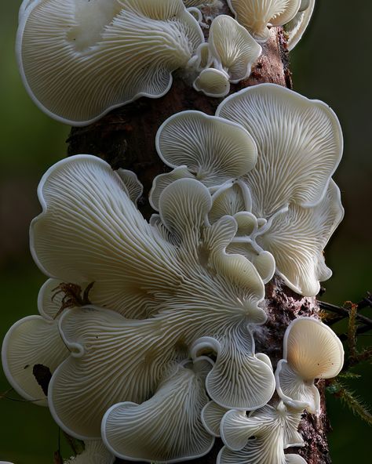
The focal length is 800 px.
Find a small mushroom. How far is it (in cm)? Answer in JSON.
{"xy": [286, 145], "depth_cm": 25.6}
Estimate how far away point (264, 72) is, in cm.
27.4
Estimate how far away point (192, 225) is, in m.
0.24
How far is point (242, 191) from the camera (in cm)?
24.9
